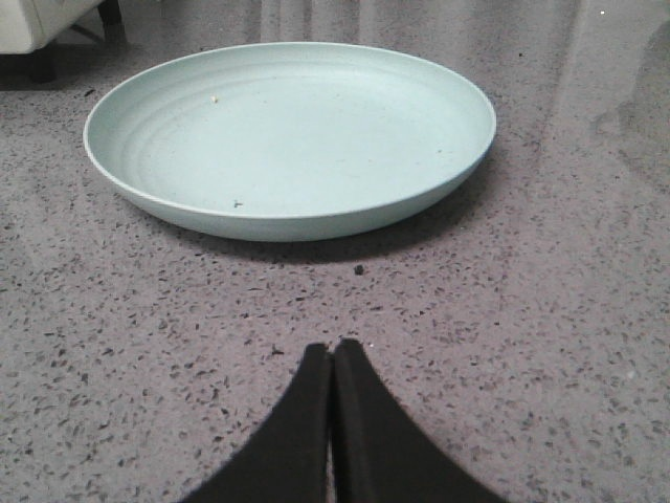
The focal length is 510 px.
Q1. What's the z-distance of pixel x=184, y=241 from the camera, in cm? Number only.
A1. 21.8

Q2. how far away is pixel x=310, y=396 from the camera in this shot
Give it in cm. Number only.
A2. 8.8

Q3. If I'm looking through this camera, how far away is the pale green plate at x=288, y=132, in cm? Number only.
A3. 29.0

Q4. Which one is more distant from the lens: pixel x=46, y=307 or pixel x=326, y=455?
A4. pixel x=46, y=307

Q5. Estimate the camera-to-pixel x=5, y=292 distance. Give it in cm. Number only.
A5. 19.3

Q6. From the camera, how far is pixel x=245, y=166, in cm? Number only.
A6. 26.2

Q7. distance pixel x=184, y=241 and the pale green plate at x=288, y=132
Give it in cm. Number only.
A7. 10.1

